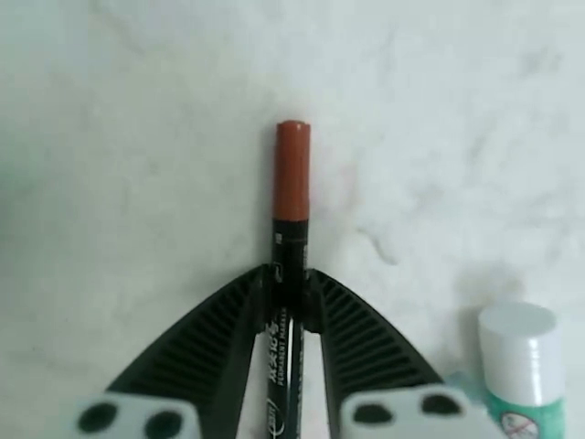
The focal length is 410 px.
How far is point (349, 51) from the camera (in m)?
0.117
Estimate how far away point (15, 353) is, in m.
0.140
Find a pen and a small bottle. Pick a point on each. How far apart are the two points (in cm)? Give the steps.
Pen: pixel (293, 174), depth ~ 12.4 cm
Small bottle: pixel (517, 343), depth ~ 12.6 cm
Difference in the image plane ~ 8.5 cm
Depth difference = 12.6 - 12.4 = 0.2 cm
Total distance = sqrt(difference in the image plane**2 + depth difference**2) = sqrt(8.5**2 + 0.2**2) = 8.5 cm
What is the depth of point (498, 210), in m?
0.131
